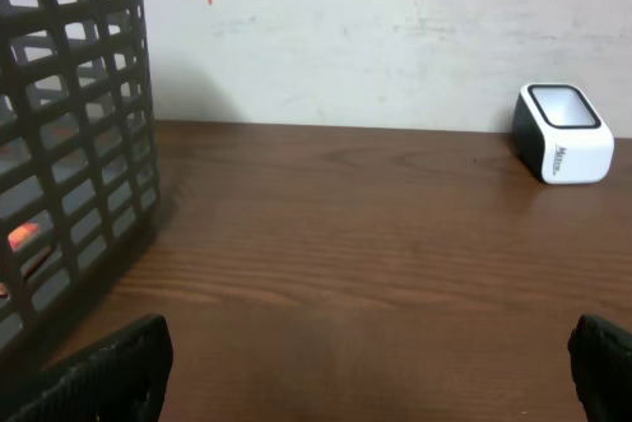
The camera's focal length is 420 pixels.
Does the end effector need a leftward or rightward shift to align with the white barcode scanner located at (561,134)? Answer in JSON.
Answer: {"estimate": "right"}
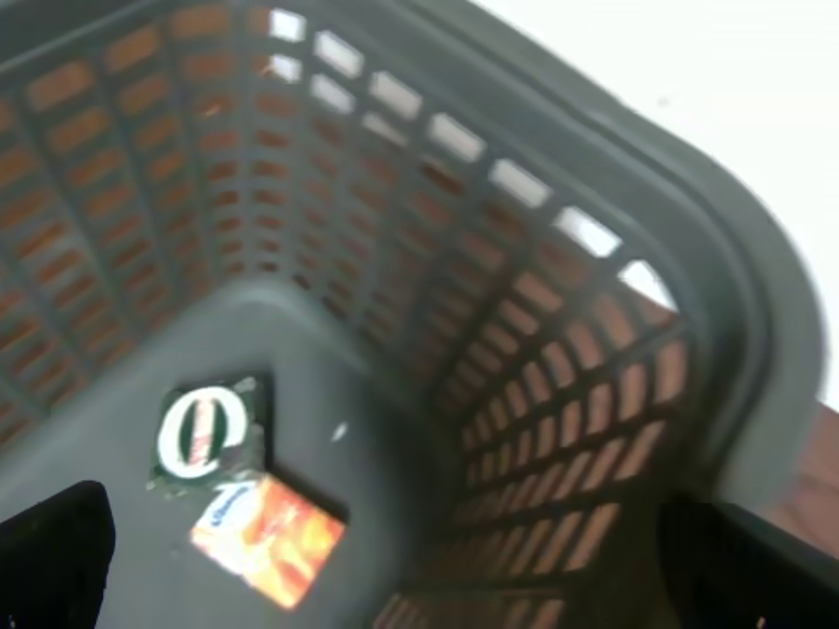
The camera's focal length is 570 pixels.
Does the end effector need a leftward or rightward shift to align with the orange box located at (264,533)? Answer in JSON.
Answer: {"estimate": "left"}
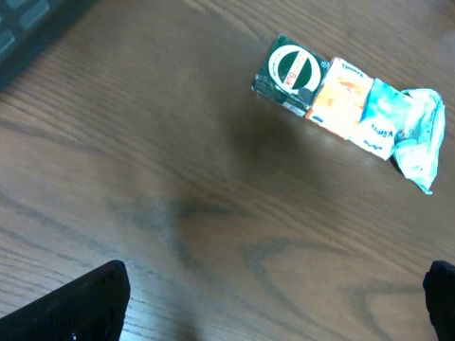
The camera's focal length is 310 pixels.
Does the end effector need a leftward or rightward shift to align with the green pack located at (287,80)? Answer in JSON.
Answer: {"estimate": "right"}
